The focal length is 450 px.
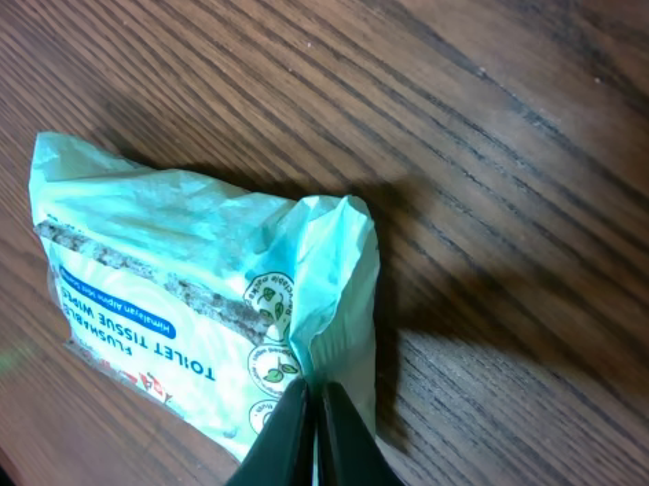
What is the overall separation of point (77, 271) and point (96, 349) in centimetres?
2.6

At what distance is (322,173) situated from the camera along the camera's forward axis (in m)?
0.11

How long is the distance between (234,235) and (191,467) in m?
0.12

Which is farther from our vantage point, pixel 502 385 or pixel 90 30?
pixel 90 30

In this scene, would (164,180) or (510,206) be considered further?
(164,180)

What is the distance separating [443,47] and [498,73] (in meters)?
0.01

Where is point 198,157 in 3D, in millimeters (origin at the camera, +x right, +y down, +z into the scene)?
(-36, -25, 127)

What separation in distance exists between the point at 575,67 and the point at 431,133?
0.090 ft

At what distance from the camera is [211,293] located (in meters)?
0.10

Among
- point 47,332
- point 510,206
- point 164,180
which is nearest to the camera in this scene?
point 510,206

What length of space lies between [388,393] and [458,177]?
5.9cm

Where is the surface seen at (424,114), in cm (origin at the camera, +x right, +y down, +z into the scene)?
(2.1, -2.7, 9.3)

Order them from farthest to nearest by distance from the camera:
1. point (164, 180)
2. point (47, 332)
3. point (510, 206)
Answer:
point (47, 332) > point (164, 180) > point (510, 206)

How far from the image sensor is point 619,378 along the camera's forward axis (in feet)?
0.29

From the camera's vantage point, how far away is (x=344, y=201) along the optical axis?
9.8 centimetres

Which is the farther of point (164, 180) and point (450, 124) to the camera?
point (164, 180)

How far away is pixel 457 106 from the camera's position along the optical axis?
89 millimetres

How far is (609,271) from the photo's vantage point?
0.08 metres

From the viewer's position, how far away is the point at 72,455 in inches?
8.97

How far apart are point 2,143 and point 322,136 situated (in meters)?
0.15

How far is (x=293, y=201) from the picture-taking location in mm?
112

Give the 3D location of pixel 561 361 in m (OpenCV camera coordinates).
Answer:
(0.049, 0.025, 0.093)

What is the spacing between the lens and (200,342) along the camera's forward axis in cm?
10.8
